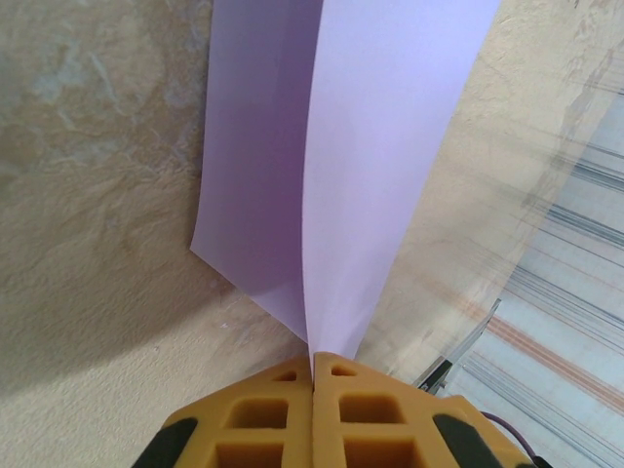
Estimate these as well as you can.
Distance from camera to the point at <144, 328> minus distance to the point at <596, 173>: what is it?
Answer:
Around -17.4 in
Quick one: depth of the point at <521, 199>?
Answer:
Around 13.4 in
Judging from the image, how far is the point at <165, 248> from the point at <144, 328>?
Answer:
Around 0.8 in
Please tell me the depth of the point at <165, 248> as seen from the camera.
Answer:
Around 3.1 in
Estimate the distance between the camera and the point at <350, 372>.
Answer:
Around 3.2 in
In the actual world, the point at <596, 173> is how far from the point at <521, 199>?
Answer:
Around 11.4 in
